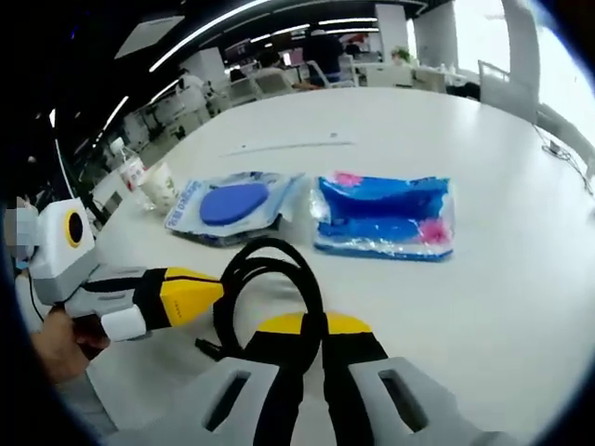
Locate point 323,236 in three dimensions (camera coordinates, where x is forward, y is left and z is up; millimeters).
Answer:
(178, -12, -9)

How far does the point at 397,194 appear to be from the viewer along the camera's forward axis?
16.5 cm

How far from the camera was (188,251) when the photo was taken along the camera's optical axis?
215 mm

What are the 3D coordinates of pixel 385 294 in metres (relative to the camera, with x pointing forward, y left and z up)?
(0.142, -0.060, -0.054)

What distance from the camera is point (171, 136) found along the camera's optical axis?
11.951ft

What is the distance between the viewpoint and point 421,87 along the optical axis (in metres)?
2.503

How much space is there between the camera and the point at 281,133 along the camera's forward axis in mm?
400

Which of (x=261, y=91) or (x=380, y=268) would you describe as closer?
(x=380, y=268)

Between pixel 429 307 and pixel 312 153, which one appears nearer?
pixel 429 307

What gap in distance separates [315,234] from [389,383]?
0.156 metres

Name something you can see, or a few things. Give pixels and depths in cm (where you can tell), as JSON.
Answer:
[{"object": "blue lid", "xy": [232, 204], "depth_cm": 23.5}, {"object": "long white strip", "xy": [288, 146], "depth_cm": 34.5}, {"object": "paper cup", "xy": [162, 186], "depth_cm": 25.4}, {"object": "coiled black cable", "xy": [268, 269]}, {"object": "water bottle", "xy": [131, 172]}]

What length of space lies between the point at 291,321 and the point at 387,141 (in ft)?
1.036

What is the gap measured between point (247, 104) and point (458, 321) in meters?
1.080

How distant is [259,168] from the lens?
1.015 ft

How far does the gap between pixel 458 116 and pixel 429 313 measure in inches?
21.38

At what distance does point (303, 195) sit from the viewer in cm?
23.9

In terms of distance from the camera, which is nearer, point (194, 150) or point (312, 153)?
point (312, 153)

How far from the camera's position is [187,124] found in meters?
3.041
